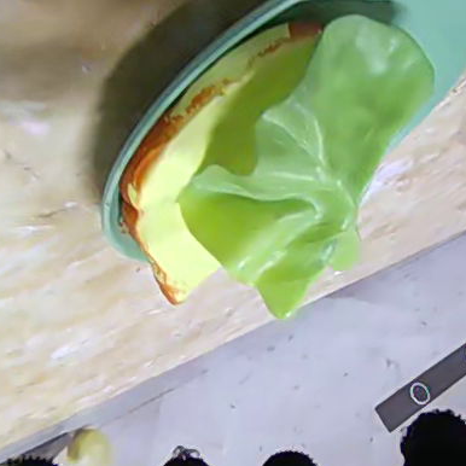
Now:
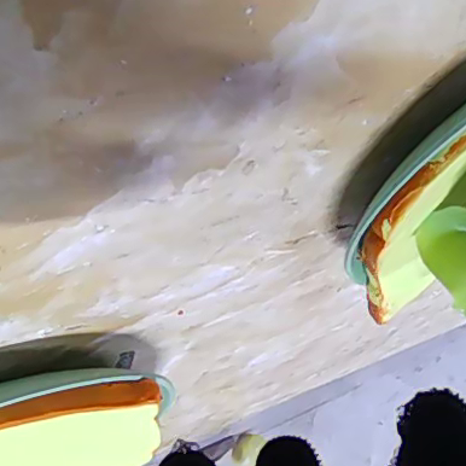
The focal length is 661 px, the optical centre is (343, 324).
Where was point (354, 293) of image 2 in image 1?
[150, 273]
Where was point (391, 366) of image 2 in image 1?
[242, 348]
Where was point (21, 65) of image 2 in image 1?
out of view
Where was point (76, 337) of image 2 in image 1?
out of view
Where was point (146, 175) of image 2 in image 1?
out of view
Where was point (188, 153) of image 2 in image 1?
out of view
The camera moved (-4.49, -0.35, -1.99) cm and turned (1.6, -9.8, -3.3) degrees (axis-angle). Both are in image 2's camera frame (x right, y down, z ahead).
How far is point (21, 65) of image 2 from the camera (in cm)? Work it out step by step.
Match in image 1: out of view, so can't triangulate
Depth ≈ 13.5 cm
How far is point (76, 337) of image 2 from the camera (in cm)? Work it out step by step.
Match in image 1: out of view, so can't triangulate
Depth ≈ 27.3 cm
